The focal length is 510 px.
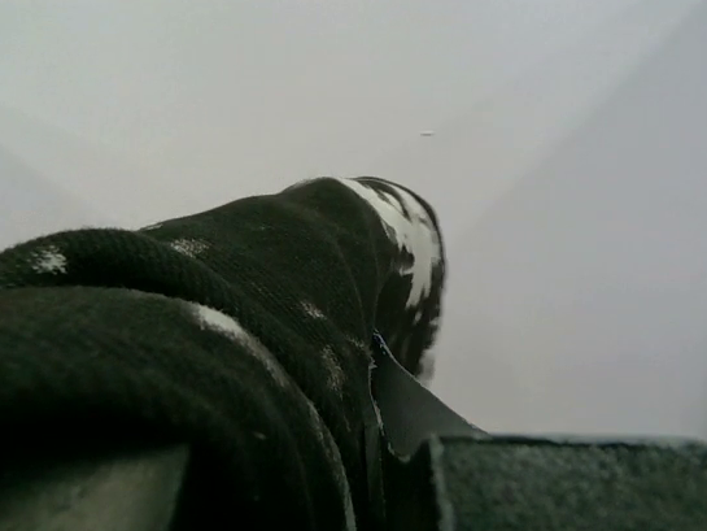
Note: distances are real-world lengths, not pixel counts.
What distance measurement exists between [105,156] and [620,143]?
2.250 feet

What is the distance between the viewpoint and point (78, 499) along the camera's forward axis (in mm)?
31

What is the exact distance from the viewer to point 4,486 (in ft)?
0.103

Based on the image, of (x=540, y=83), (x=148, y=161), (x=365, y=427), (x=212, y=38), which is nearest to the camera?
(x=365, y=427)

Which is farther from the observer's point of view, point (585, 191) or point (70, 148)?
point (70, 148)

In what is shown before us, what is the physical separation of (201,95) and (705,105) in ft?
2.035

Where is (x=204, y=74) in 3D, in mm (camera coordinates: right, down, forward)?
(-199, -255, 669)

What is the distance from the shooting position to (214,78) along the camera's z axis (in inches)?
26.30

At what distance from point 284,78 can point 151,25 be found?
20.0cm

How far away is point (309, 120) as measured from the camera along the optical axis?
658mm

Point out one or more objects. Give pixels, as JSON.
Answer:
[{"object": "cloth", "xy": [192, 356]}]

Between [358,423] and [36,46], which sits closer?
[358,423]

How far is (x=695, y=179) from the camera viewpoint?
0.603 metres

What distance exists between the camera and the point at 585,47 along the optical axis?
589 mm

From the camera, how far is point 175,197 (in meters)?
0.714

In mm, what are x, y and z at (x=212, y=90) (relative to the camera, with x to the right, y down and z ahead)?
(-189, -234, 672)

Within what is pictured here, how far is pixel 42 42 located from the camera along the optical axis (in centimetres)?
69.6

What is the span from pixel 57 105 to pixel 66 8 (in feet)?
0.434
